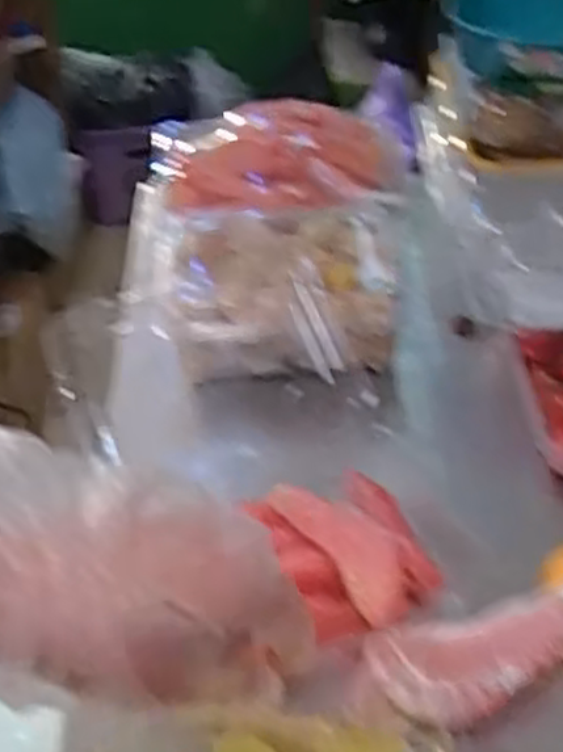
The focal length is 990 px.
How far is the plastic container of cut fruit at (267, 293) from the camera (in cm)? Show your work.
Edge pixels: (164, 301), (396, 301)
Real size ~ 16.8 cm
Size in pixels = 396 - 164 = 232 px
Depth = focal length * real size / size in pixels = 990 * 16.8 / 232 = 71.7 cm
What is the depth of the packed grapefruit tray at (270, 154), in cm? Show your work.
Edge pixels: (165, 172), (401, 152)
Real size ~ 19.4 cm
Size in pixels = sqrt((401 - 165)**2 + (172 - 152)**2) = 237 px
Depth = focal length * real size / size in pixels = 990 * 19.4 / 237 = 81.0 cm
